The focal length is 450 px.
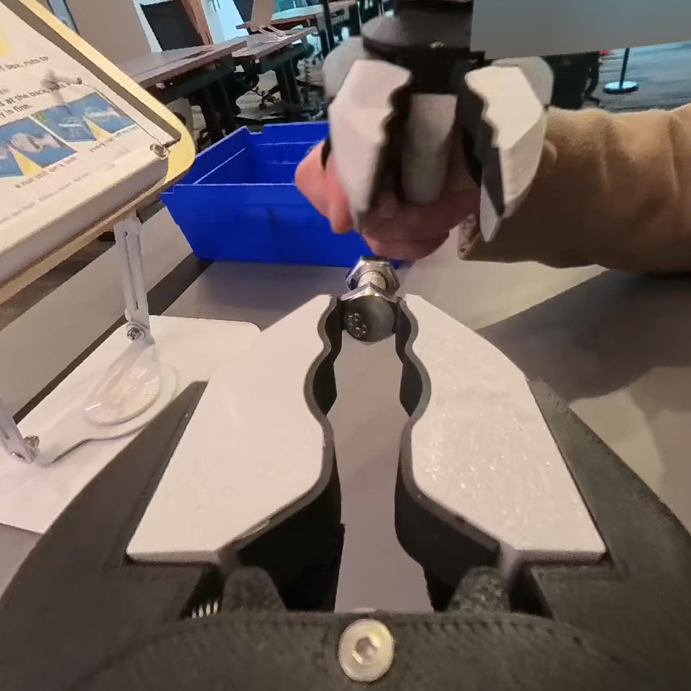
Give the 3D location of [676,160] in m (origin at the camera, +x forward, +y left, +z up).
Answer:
(0.309, -0.241, 0.135)

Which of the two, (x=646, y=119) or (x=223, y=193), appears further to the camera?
(x=223, y=193)

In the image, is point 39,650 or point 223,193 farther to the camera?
point 223,193

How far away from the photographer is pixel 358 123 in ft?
0.519

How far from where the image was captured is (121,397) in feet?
1.280

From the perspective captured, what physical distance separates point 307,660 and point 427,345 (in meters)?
0.068

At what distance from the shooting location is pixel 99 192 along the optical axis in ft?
0.932

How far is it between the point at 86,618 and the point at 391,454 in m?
0.264

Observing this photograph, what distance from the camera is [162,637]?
0.052m

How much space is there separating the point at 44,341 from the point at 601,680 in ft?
1.874

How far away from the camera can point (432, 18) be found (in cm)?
21.9

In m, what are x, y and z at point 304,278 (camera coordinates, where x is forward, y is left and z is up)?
(0.506, 0.044, 0.077)

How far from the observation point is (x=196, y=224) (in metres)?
0.537

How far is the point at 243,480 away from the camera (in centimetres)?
7.4

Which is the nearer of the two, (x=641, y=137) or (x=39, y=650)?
(x=39, y=650)

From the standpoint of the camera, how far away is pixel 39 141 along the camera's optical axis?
0.989 feet

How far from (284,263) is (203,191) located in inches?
4.55
